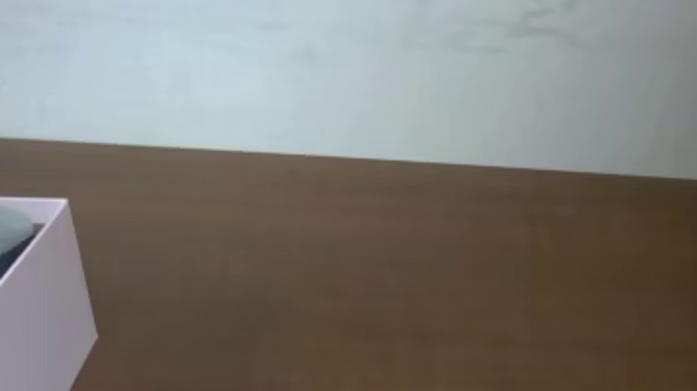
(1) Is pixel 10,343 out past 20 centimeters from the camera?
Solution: yes
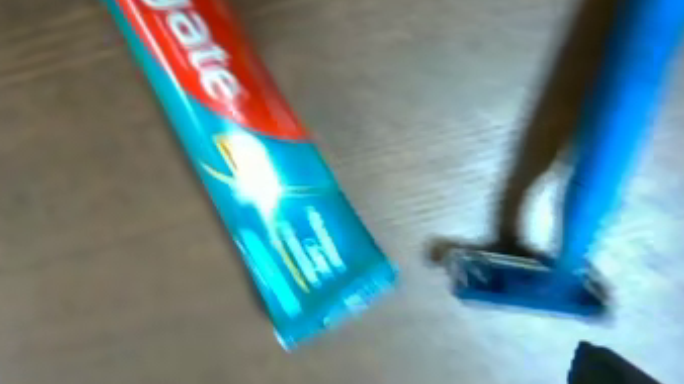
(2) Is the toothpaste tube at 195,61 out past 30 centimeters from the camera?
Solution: no
